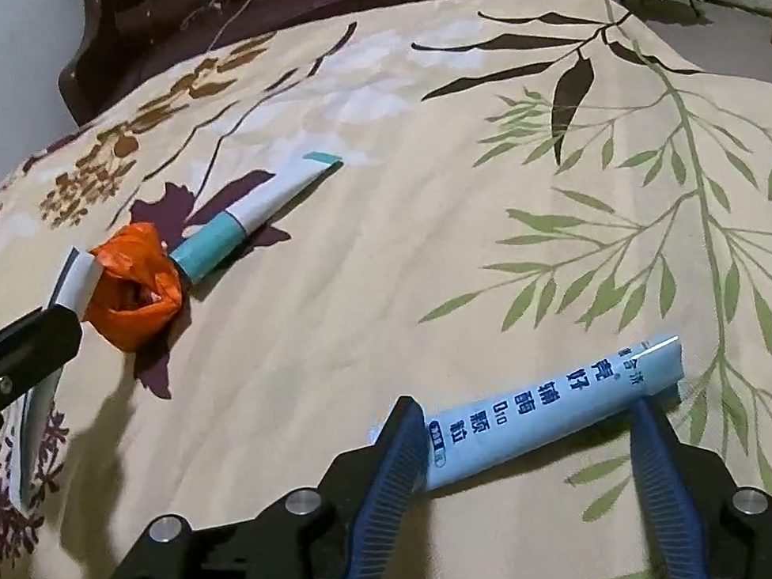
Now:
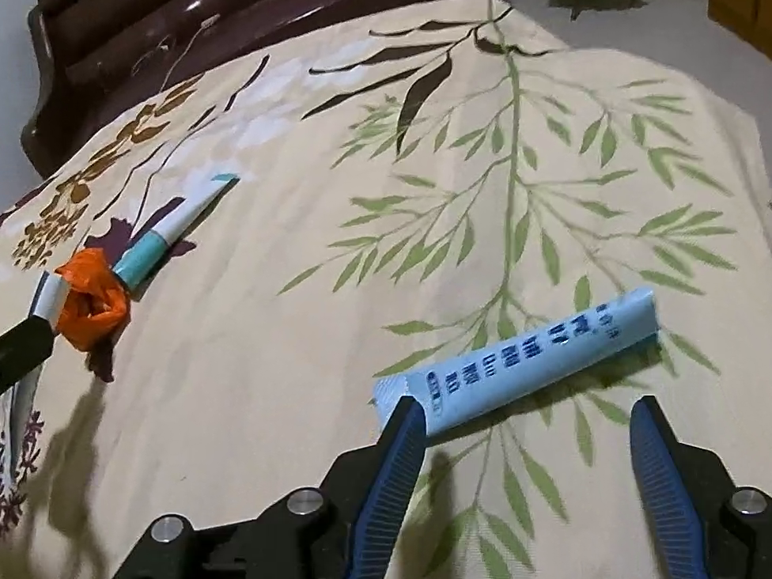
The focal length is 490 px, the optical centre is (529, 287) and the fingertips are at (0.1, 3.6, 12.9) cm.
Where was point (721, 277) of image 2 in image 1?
out of view
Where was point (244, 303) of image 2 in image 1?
[378, 324]
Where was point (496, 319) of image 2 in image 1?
[719, 389]
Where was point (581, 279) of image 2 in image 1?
out of view
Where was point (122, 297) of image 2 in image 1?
[176, 285]
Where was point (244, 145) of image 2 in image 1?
[348, 118]
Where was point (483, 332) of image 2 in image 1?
[703, 401]
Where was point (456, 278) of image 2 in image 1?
[663, 331]
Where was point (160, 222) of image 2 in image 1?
[238, 202]
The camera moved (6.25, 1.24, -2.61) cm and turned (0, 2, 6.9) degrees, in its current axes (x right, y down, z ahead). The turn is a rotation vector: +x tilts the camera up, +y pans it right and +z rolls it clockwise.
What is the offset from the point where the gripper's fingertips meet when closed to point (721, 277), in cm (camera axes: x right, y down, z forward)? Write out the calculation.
Same point in image 1: out of view, so can't triangulate
Depth ≈ 15.3 cm
Right of the camera ≈ 6.4 cm
Down from the camera ≈ -0.4 cm
Offset = (right, down, depth) − fingertips = (6.4, -0.4, 15.3) − (0.1, 3.6, 12.9) = (6.3, -4.0, 2.4) cm
Between the fingers? no
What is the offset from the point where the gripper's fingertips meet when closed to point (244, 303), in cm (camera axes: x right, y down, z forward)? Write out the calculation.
Same point in image 1: (378, 324)
Lens distortion: too large to triangulate
Depth ≈ 17.7 cm
Right of the camera ≈ -11.7 cm
Down from the camera ≈ 0.6 cm
Offset = (right, down, depth) − fingertips = (-11.7, 0.6, 17.7) − (0.1, 3.6, 12.9) = (-11.8, -3.0, 4.8) cm
Between the fingers? no
